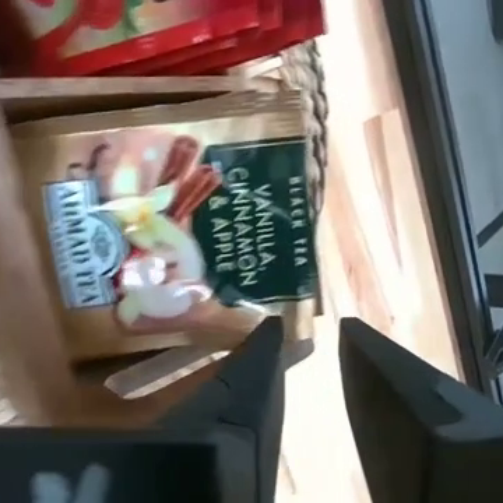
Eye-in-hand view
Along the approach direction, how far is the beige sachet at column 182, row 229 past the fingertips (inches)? 0.4
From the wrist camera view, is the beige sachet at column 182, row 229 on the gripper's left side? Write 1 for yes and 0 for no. 1
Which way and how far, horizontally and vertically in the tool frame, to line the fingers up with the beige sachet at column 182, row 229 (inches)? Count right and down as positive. (-1.2, -0.9)
